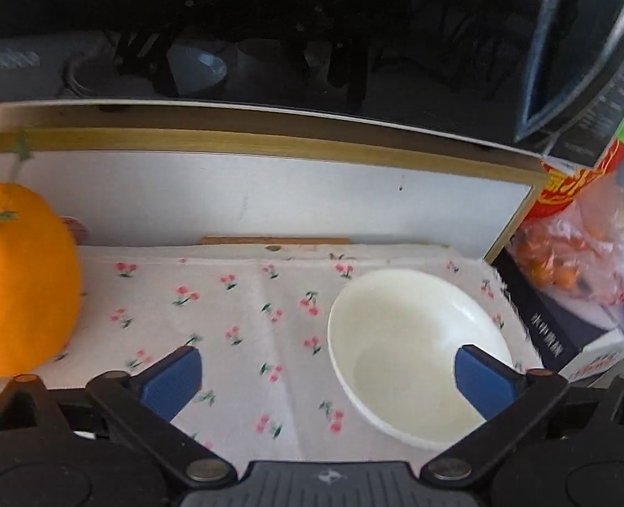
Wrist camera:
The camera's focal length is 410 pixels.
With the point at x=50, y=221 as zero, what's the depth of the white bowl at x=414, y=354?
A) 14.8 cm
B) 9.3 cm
B) 9.3 cm
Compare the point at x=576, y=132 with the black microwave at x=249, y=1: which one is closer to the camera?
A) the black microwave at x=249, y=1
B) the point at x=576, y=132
A) the black microwave at x=249, y=1
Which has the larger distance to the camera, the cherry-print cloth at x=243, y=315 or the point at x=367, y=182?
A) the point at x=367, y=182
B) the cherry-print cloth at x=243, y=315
A) the point at x=367, y=182
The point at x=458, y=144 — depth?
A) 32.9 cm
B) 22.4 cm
A) 32.9 cm
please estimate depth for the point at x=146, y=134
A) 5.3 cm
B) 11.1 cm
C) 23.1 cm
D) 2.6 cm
C) 23.1 cm
